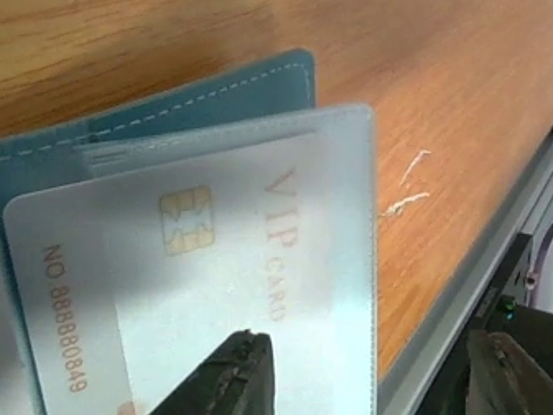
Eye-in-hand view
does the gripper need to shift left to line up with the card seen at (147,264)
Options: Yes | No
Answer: Yes
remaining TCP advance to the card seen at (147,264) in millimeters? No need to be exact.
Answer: 14 millimeters
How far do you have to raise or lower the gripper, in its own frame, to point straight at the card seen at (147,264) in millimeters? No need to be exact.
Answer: 8 millimeters up
